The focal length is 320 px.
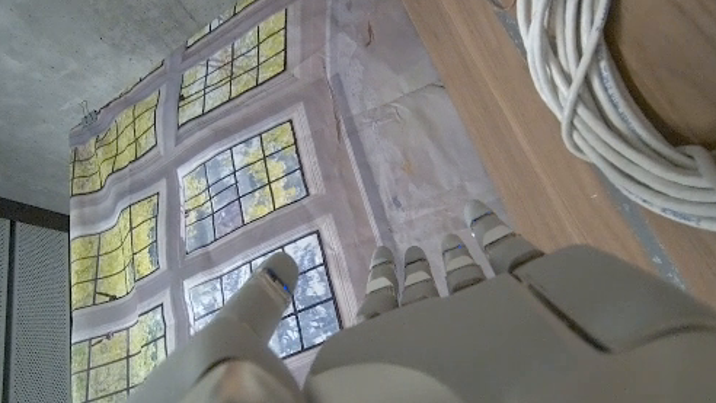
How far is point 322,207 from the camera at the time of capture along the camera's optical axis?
0.63 metres

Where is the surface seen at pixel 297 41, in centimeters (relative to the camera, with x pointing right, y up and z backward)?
(-14.1, 34.6, -79.7)

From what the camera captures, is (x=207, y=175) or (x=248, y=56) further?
(x=248, y=56)

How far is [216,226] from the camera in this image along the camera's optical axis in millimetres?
697

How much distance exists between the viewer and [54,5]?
91.3 cm

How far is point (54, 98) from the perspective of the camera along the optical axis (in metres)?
1.11

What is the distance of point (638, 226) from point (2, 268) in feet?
6.03

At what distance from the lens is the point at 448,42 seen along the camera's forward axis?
0.49 metres

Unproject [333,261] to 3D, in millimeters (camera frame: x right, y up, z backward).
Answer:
(-43, -101, -590)

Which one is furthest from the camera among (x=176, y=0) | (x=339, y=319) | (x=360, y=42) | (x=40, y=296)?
(x=40, y=296)

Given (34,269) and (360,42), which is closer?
(360,42)

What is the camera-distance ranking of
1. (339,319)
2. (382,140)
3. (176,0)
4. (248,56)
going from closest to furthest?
1. (339,319)
2. (382,140)
3. (248,56)
4. (176,0)

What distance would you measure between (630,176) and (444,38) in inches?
15.62

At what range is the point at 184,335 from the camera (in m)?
0.65

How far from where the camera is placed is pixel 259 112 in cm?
75.7

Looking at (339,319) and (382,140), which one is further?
(382,140)

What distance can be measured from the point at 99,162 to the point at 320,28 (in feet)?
2.34

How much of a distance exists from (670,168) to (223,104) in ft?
2.74

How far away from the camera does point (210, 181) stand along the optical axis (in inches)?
29.09

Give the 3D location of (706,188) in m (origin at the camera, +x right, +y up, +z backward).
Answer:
(0.157, 0.005, -0.139)

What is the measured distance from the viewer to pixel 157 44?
1.06 meters

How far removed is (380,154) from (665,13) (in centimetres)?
49.5

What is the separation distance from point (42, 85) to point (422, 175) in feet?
4.01
